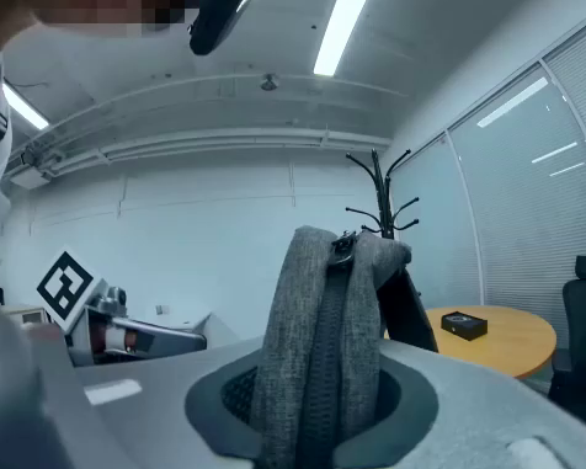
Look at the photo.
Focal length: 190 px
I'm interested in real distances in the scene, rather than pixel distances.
### What distance separates the point at column 417, row 262 from the point at column 147, row 217?
3.42 m

### which is deeper the small black box at column 463, row 325 or the point at column 264, row 190
the point at column 264, row 190

### Estimate the camera's range to the point at column 158, row 305.
1.98 m

### how much farther is the point at column 147, row 217 compared to the point at column 454, row 206
0.76 m

### Is distance camera to the point at column 302, row 155 smaller than 1 m? Write 1 for yes and 0 for no.
0

### Could you work out the distance between the point at column 202, row 143 and the small black box at column 463, row 325?
2.75 m

